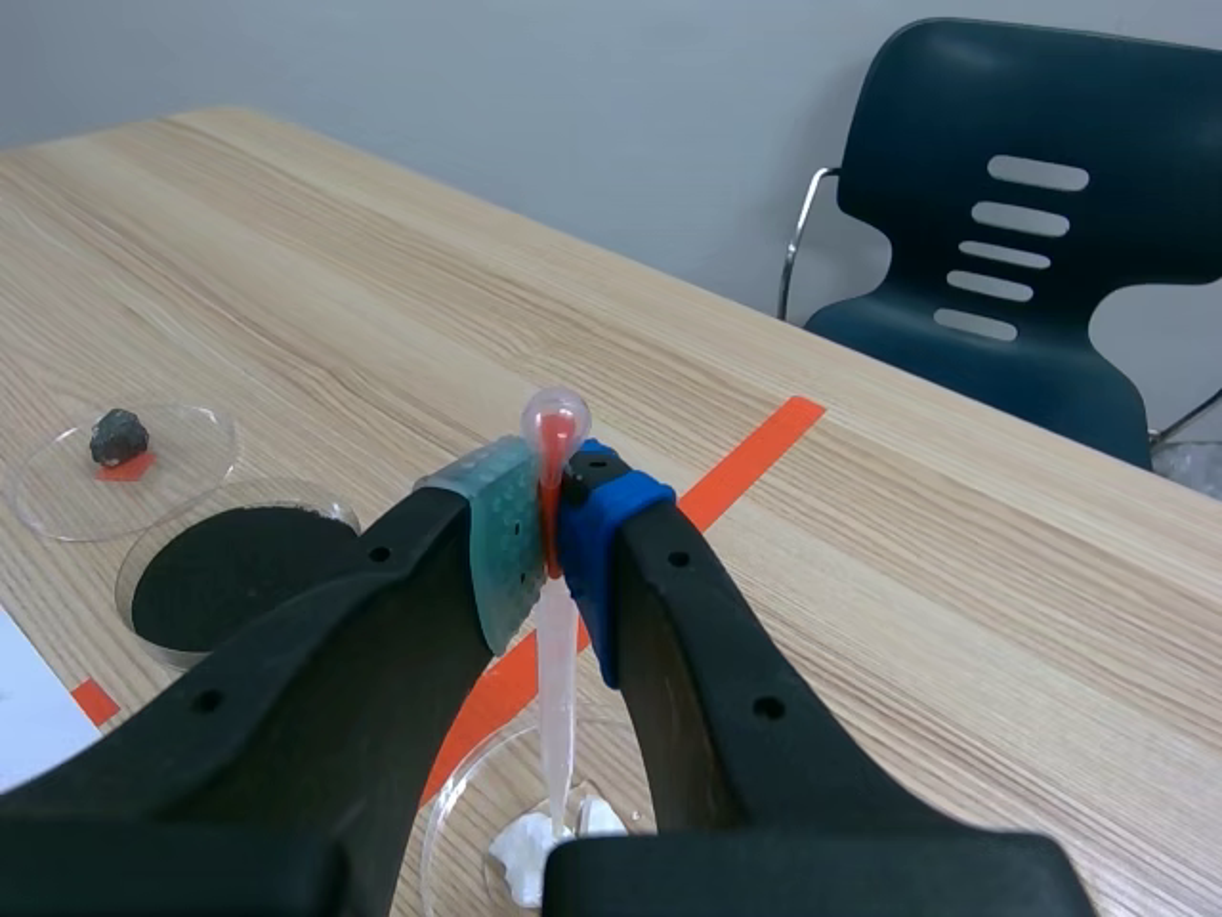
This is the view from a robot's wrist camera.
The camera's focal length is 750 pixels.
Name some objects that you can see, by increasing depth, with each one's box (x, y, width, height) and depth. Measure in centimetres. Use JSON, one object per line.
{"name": "white cotton piece", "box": [489, 812, 84, 97], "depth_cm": 21.4}
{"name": "white cotton piece", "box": [579, 795, 47, 42], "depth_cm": 22.2}
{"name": "clear petri dish", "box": [420, 707, 237, 210], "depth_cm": 24.1}
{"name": "white paper sheet", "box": [0, 609, 99, 184], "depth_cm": 24.7}
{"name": "black powder", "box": [132, 506, 225, 145], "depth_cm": 29.8}
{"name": "clear petri dish", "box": [6, 405, 231, 136], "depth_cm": 32.7}
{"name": "dark gray rock", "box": [90, 409, 59, 59], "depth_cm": 33.2}
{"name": "clear petri dish", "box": [115, 478, 246, 193], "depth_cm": 33.4}
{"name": "dark green plastic chair", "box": [779, 19, 443, 449], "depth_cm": 87.0}

